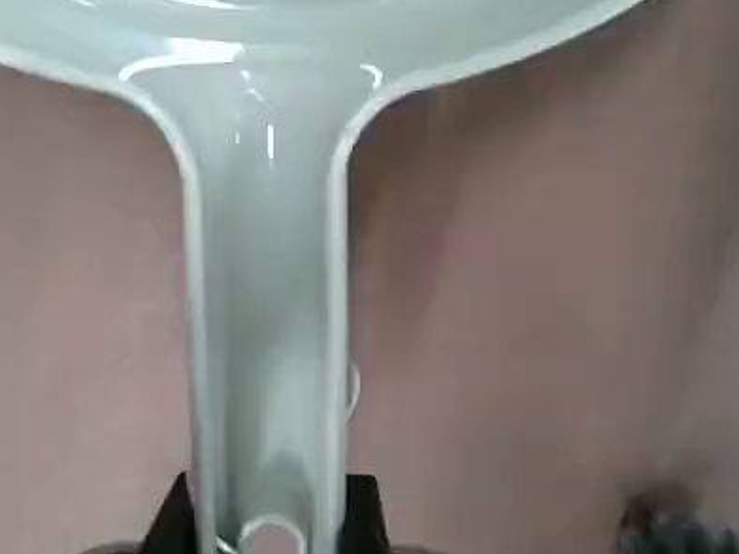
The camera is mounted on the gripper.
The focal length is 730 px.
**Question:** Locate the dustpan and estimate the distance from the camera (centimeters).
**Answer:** <268, 266>, 14.5 cm

